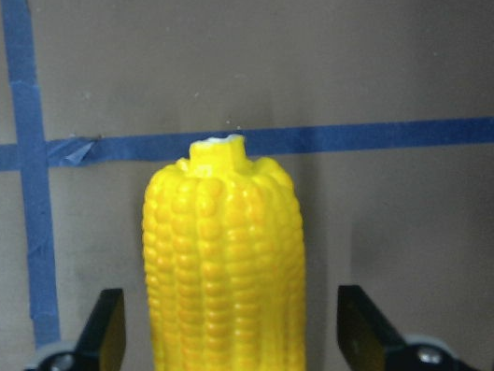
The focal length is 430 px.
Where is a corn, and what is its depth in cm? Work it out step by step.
Position in the image: (225, 258)
Opposite edges: (144, 254), (304, 252)
Apparent size = √((304 − 144)² + (254 − 252)²) = 160 px
Physical size ≈ 4.8 cm
Distance from the camera = focal length × physical size ÷ apparent size = 430 × 4.8 ÷ 160 = 12.9 cm
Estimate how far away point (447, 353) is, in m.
0.11
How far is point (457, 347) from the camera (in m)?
0.17
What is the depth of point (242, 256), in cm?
12.0
